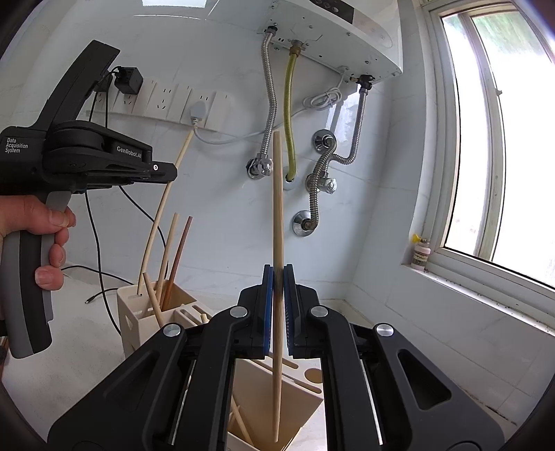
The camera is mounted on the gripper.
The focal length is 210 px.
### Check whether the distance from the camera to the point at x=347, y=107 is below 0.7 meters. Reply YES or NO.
YES

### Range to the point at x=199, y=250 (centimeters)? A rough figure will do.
Estimated at 45 centimeters.

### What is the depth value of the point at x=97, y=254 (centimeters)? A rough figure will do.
Looks like 37 centimeters.

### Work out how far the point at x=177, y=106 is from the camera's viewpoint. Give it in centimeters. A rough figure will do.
36 centimeters or so.

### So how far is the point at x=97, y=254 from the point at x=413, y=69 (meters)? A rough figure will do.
Close to 1.03 meters.

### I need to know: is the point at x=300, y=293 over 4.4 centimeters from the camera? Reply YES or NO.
YES

